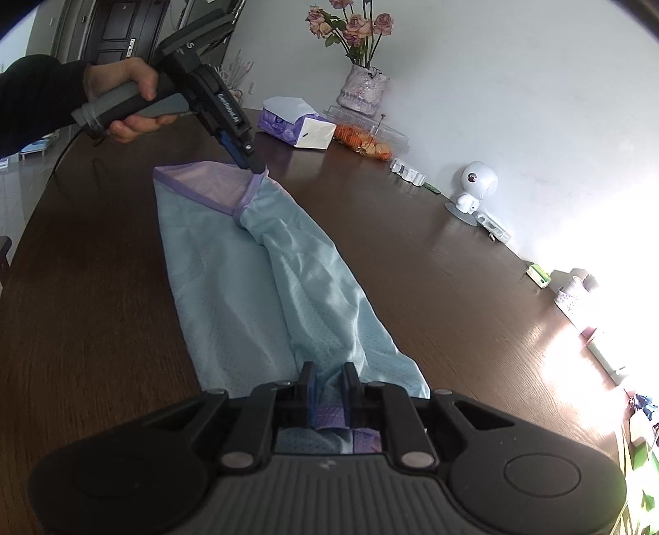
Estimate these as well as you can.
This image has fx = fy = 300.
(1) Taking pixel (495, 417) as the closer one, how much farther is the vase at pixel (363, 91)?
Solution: ~683 millimeters
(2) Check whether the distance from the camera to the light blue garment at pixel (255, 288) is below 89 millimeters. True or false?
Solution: False
